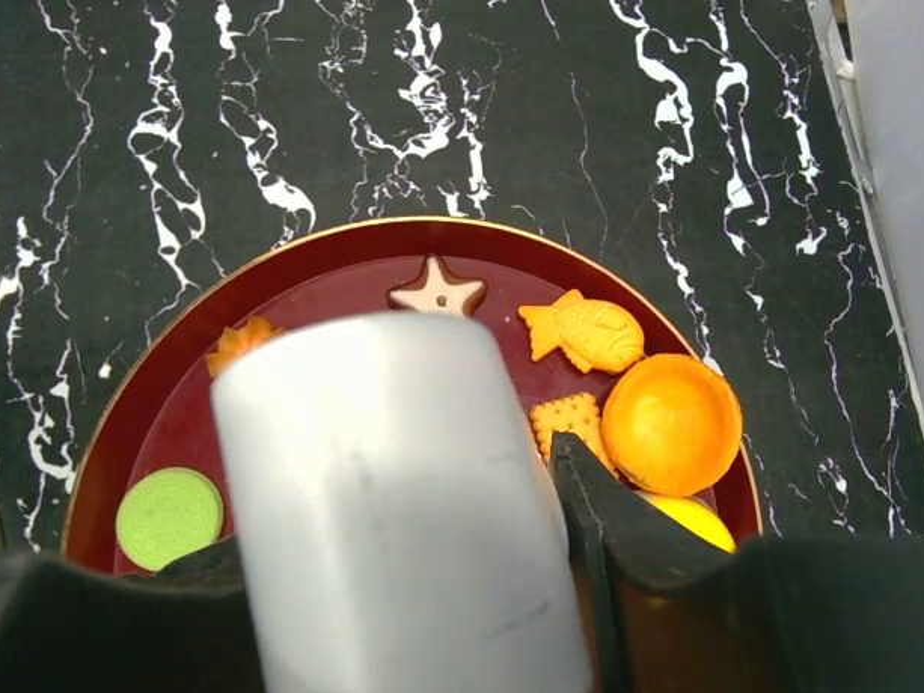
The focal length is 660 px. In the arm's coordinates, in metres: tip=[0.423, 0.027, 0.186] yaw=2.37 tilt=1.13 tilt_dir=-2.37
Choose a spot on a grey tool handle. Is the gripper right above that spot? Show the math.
Grey tool handle: pixel (385, 499)
Spot straight below the gripper: (477, 445)
Offset right in the picture ≈ -0.014 m
Offset up in the picture ≈ -0.016 m
Picture right, in the arm's axes = (cos(yaw), sin(yaw)) = (cos(2.37), sin(2.37)) = (-0.717, 0.697)
Picture up, in the arm's axes = (-sin(yaw), cos(yaw)) = (-0.697, -0.717)
Move = offset right × picture right + offset up × picture up = -0.014 × (-0.717, 0.697) + (-0.016) × (-0.697, -0.717) = (0.021, 0.002) m
New position = tip + move = (0.423, 0.027) + (0.021, 0.002) = (0.444, 0.029) m
Length of the move = √(0.021² + 0.002²) = 0.021 m
Lined up (within 0.02 m)? 0.021 ≥ 0.02, so no
